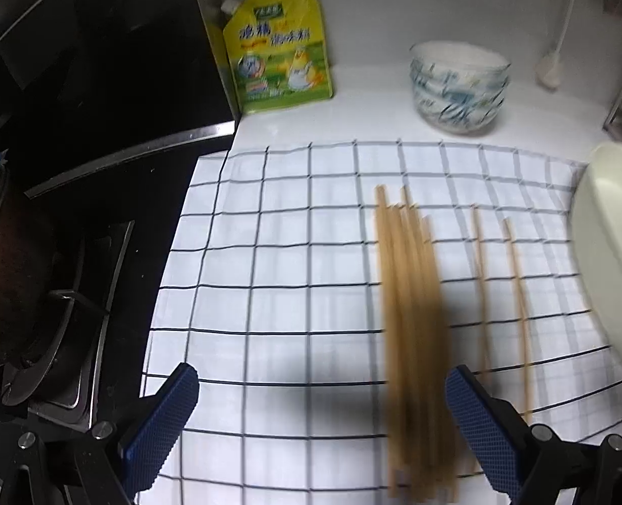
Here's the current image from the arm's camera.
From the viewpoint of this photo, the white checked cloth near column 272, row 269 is 26 centimetres away.
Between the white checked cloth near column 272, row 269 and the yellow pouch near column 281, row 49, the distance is 29 centimetres.
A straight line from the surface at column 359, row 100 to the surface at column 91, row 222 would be 40 centimetres long.
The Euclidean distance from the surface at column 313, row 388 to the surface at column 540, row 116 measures 52 centimetres.
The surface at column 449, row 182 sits 29 centimetres from the camera.
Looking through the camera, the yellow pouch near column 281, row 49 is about 33 centimetres away.
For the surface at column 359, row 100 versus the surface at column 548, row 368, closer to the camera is the surface at column 548, row 368.
